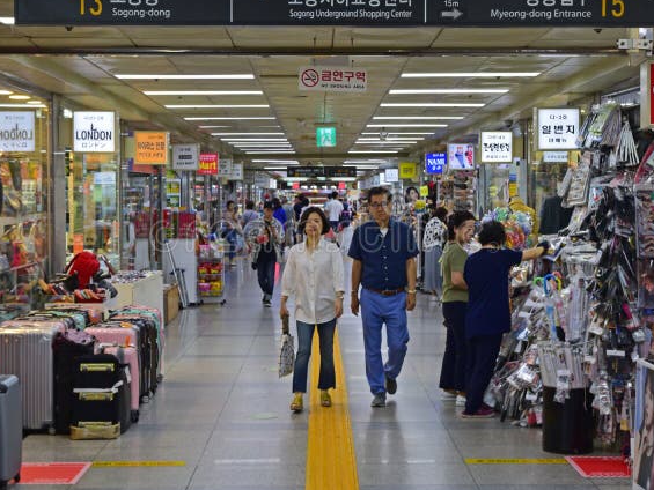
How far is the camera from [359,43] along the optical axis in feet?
29.2

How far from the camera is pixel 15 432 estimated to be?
5516 millimetres

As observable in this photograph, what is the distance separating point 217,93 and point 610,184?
8.03 metres

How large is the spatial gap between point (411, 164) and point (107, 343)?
77.7 feet

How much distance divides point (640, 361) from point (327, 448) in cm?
248

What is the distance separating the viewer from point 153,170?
1705cm

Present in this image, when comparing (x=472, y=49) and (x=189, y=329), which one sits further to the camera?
(x=189, y=329)

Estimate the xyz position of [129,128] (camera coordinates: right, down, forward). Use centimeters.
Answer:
(-356, -210, 1655)

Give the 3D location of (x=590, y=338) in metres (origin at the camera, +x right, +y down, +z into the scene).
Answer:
(1.77, 0.62, 6.20)

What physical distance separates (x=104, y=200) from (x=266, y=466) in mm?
9249

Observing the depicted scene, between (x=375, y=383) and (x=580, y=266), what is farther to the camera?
(x=375, y=383)

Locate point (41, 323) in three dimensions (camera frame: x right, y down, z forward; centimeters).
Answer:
(-222, 61, 719)

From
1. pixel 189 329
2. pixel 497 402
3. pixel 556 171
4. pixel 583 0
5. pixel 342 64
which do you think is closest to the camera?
pixel 583 0

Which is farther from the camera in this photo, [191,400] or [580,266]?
[191,400]

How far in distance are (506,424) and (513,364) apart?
1.81 feet

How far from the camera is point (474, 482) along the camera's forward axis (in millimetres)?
5654

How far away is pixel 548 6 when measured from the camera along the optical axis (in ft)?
16.1

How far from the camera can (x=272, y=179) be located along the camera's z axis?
6183 cm

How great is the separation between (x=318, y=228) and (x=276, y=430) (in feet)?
5.57

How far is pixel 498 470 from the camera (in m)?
5.90

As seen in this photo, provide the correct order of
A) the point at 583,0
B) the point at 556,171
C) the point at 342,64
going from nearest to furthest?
the point at 583,0
the point at 342,64
the point at 556,171

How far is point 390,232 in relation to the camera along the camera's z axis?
7.55 m

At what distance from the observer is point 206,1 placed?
4866 millimetres
